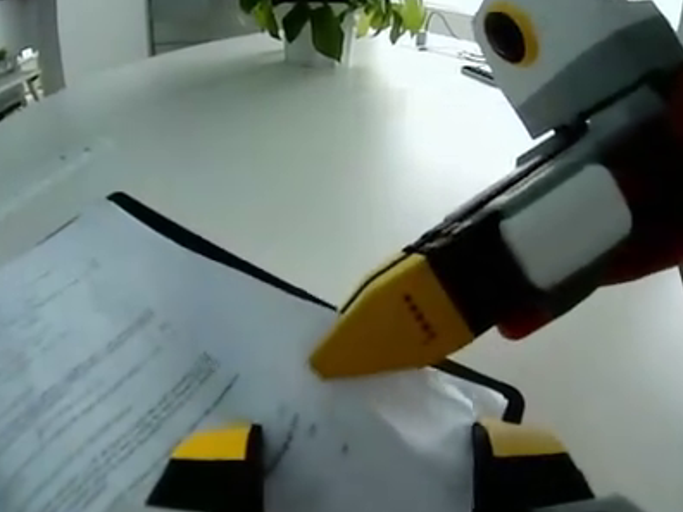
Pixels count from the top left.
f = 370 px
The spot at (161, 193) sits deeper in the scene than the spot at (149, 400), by 5.2in.
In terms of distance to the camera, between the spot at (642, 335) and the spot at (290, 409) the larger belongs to the spot at (642, 335).
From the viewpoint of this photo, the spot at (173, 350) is 5.7in away.
